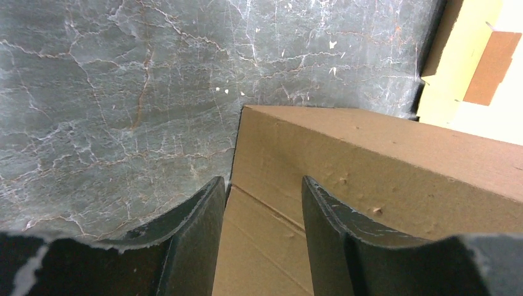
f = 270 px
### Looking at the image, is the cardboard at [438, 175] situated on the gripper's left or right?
right

